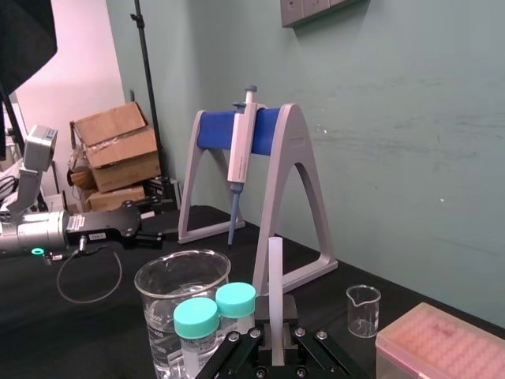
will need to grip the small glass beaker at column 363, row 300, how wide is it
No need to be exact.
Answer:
33 mm.
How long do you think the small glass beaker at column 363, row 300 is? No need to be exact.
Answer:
59 mm.
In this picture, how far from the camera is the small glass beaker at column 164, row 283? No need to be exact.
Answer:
343 mm.
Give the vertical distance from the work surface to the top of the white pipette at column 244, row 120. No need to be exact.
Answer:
269 mm.
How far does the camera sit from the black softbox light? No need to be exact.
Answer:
1056 mm.
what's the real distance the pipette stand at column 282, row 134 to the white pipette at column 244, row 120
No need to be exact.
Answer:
74 mm.
